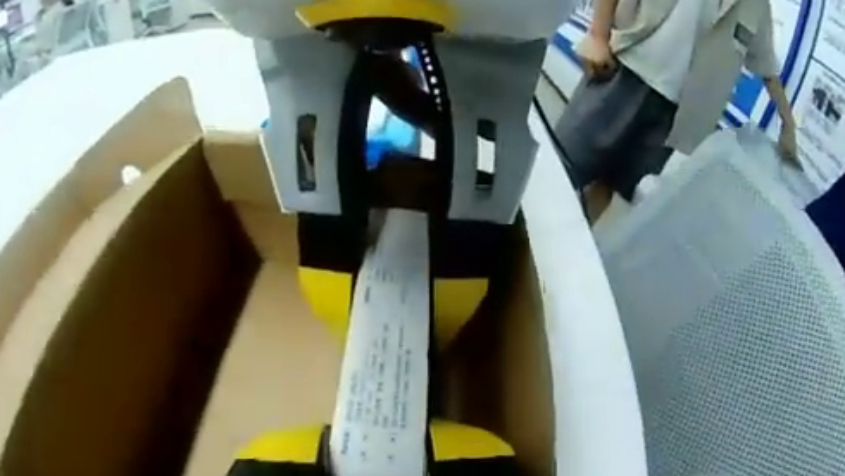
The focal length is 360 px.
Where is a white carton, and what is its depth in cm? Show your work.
Location: (381, 361)
Endpoints: (346, 353), (428, 355)
Size in pixels = √((428 − 346)² + (355 − 353)²) = 82 px
Actual size ≈ 2.7 cm
Distance from the camera = focal length × actual size / size in pixels = 360 × 2.7 / 82 = 11.9 cm
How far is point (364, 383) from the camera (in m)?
0.111
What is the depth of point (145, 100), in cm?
15.9
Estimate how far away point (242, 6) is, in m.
0.043
